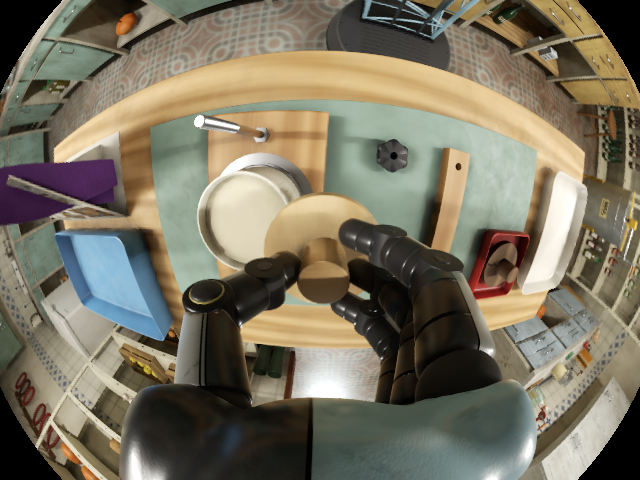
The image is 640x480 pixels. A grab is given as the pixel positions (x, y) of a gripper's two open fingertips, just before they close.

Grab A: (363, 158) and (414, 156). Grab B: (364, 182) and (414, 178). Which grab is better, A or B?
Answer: A

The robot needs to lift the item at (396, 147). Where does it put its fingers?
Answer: [[388, 178], [389, 132]]

